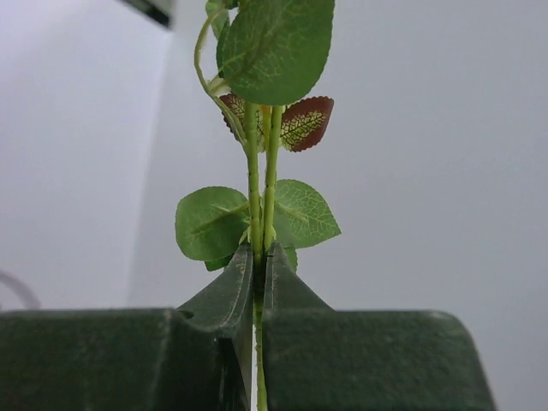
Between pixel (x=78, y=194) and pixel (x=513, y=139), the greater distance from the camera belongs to pixel (x=78, y=194).
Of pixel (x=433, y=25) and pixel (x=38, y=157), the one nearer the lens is pixel (x=433, y=25).
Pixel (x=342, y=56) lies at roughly 63 cm from the camera.
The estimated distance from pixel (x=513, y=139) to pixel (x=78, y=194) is 84 cm.
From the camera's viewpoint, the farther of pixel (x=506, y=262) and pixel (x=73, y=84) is pixel (x=73, y=84).
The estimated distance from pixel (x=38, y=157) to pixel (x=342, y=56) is 63 cm.
